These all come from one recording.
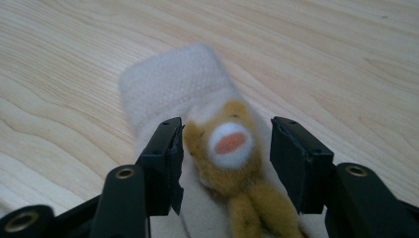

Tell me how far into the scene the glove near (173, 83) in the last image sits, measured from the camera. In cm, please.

15.0 centimetres.

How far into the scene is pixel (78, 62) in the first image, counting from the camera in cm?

17.7 centimetres.

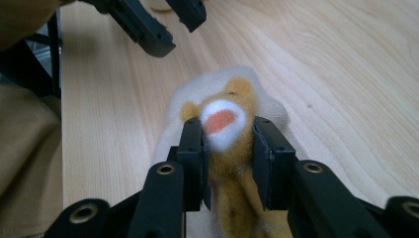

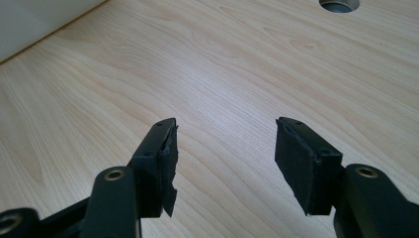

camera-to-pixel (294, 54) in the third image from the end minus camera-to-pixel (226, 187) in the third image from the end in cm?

6.0 centimetres.

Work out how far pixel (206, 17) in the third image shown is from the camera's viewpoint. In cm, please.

29.7 centimetres.

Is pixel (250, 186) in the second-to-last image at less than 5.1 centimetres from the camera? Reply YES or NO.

NO.

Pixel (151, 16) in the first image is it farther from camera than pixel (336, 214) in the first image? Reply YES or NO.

YES.

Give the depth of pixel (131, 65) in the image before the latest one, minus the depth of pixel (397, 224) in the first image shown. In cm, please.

20.1 centimetres.

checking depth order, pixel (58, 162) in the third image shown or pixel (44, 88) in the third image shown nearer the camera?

Pixel (58, 162) in the third image shown.

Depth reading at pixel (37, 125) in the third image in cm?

23.4 centimetres.

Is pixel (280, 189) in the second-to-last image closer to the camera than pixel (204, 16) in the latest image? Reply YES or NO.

YES.

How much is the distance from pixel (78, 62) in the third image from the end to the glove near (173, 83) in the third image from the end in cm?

9.1 centimetres.

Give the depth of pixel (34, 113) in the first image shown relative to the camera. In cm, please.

15.7 centimetres.

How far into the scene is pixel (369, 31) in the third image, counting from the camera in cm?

25.2 centimetres.

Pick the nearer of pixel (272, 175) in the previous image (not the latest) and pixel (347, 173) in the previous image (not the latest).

Pixel (272, 175) in the previous image (not the latest).

